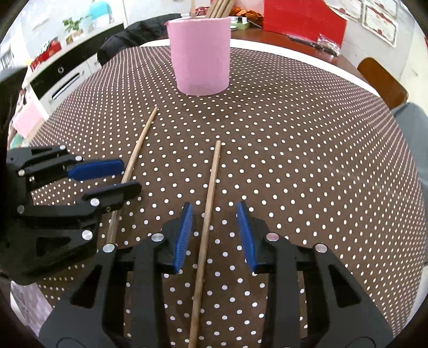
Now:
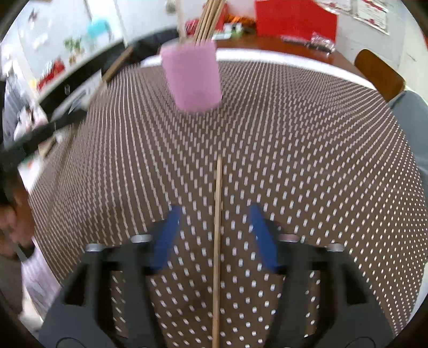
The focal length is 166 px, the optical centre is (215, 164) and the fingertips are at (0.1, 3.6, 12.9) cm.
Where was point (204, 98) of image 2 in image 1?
[209, 78]
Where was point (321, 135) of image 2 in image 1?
[323, 130]
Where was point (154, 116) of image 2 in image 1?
[152, 95]
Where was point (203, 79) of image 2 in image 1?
[212, 55]
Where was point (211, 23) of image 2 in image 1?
[227, 5]
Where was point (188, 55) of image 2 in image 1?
[200, 26]
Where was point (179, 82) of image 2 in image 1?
[186, 56]
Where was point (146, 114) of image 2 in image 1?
[143, 92]
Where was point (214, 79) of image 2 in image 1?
[223, 58]
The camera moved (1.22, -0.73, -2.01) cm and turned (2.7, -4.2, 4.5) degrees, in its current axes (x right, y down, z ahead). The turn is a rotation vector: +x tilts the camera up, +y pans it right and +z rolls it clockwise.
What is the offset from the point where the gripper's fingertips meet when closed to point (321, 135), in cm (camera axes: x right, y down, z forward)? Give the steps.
Same point in image 1: (323, 130)
Lens distortion: too large to triangulate
Depth ≈ 19.0 cm
Right of the camera ≈ 14.6 cm
Down from the camera ≈ -4.1 cm
From the fingertips = (right, down, depth) − fingertips = (14.6, -4.1, 19.0) − (0.1, 3.6, 12.9) = (14.5, -7.7, 6.1) cm
Between the fingers? no
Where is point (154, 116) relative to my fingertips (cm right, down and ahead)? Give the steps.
Same point in image 1: (152, 95)
Lens distortion: too large to triangulate
Depth ≈ 26.1 cm
Right of the camera ≈ -10.3 cm
Down from the camera ≈ -8.2 cm
From the fingertips = (right, down, depth) − fingertips = (-10.3, -8.2, 26.1) − (0.1, 3.6, 12.9) = (-10.4, -11.8, 13.2) cm
Between the fingers? no
